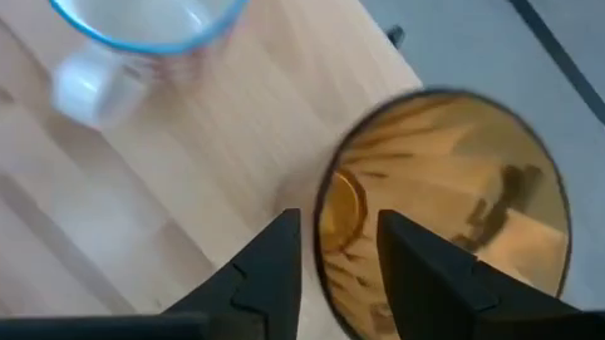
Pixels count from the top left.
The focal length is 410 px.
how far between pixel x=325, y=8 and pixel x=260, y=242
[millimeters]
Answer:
About 247 mm.
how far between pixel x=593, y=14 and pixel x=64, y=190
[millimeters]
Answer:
About 2043 mm.
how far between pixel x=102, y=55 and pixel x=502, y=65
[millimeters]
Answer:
About 1652 mm.
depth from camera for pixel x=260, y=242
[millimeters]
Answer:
About 83 mm.
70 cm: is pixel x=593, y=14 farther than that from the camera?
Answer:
Yes.
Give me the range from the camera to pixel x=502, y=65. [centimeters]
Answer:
About 153.8 cm.
